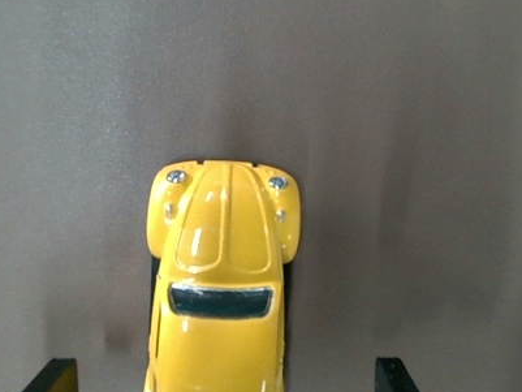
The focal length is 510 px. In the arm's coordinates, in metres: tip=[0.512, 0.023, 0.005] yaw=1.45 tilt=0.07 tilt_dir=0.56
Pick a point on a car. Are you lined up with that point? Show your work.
Car: pixel (220, 314)
Spot straight below the gripper: (227, 367)
Gap right in the picture ~ -0.001 m
Gap up in the picture ~ 0.025 m
Picture right, in the arm's axes = (cos(yaw), sin(yaw)) = (cos(1.45), sin(1.45)) = (0.121, 0.993)
Picture up, in the arm's axes = (-sin(yaw), cos(yaw)) = (-0.993, 0.121)
Move = gap right * picture right + gap up * picture up = -0.001 * (0.121, 0.993) + 0.025 * (-0.993, 0.121) = (-0.025, 0.002) m
Goal = tip + move = (0.512, 0.023) + (-0.025, 0.002) = (0.487, 0.025) m
Distance to move = sqrt((-0.025)**2 + 0.002**2) = 0.025 m
Lined up (within 0.02 m)? 0.025 >= 0.02, so no
